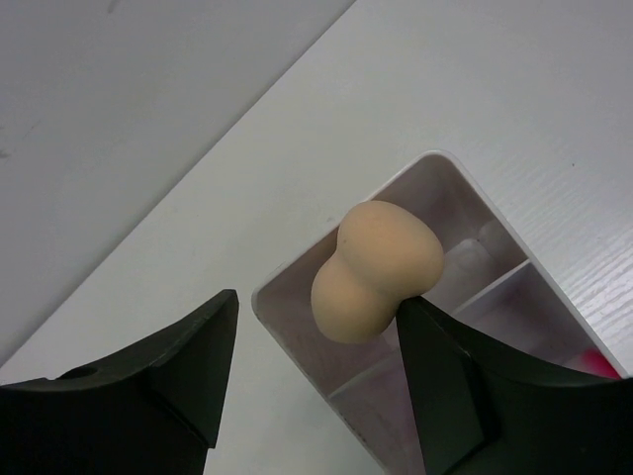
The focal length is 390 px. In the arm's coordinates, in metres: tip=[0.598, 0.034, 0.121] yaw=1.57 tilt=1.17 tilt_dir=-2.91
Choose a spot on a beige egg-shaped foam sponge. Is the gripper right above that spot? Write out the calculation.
Beige egg-shaped foam sponge: pixel (376, 273)
Where the gripper would land: (316, 298)
Gap right in the image ≈ 0.031 m
Gap up in the image ≈ 0.005 m
Image right, in the arm's axes = (cos(yaw), sin(yaw)) = (cos(1.57), sin(1.57)) = (0.001, 1.000)
Image up, in the arm's axes = (-sin(yaw), cos(yaw)) = (-1.000, 0.001)
Move = gap right * image right + gap up * image up = 0.031 * (0.001, 1.000) + 0.005 * (-1.000, 0.001) = (-0.005, 0.031) m
Goal = tip + move = (0.598, 0.034) + (-0.005, 0.031) = (0.593, 0.065) m
Length of the move = sqrt((-0.005)^2 + 0.031^2) = 0.031 m
Lined up (within 0.02 m)? 0.031 >= 0.02, so no
